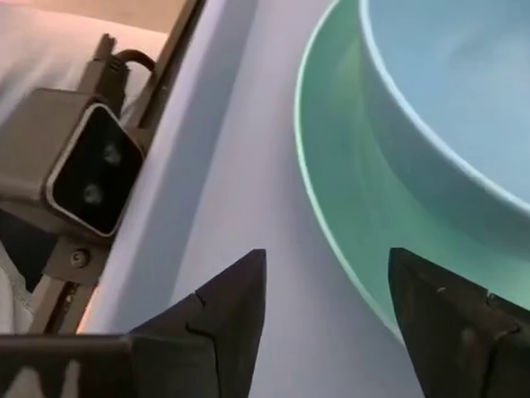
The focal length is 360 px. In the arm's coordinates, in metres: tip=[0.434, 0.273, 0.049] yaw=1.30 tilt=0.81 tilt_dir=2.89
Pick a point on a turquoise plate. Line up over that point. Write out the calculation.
Turquoise plate: at (374, 220)
Spot straight below the gripper: (317, 294)
Offset right in the picture: about 0.024 m
Offset up in the picture: about 0.029 m
Picture right, in the arm's axes = (cos(yaw), sin(yaw)) = (cos(1.30), sin(1.30)) = (0.267, 0.964)
Picture up, in the arm's axes = (-sin(yaw), cos(yaw)) = (-0.964, 0.267)
Move = offset right * picture right + offset up * picture up = 0.024 * (0.267, 0.964) + 0.029 * (-0.964, 0.267) = (-0.022, 0.031) m
New position = tip + move = (0.434, 0.273) + (-0.022, 0.031) = (0.412, 0.304) m
Length of the move = sqrt((-0.022)^2 + 0.031^2) = 0.038 m
Lined up to begin with (within 0.02 m)? 0.038 >= 0.02, so no
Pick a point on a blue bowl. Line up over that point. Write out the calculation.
Blue bowl: at (502, 79)
Spot straight below the gripper: (317, 294)
Offset right in the picture: about 0.086 m
Offset up in the picture: about 0.092 m
Picture right, in the arm's axes = (cos(yaw), sin(yaw)) = (cos(1.30), sin(1.30)) = (0.267, 0.964)
Picture up, in the arm's axes = (-sin(yaw), cos(yaw)) = (-0.964, 0.267)
Move = offset right * picture right + offset up * picture up = 0.086 * (0.267, 0.964) + 0.092 * (-0.964, 0.267) = (-0.066, 0.107) m
New position = tip + move = (0.434, 0.273) + (-0.066, 0.107) = (0.368, 0.380) m
Length of the move = sqrt((-0.066)^2 + 0.107^2) = 0.126 m
Lined up to begin with (within 0.02 m)? 0.126 >= 0.02, so no
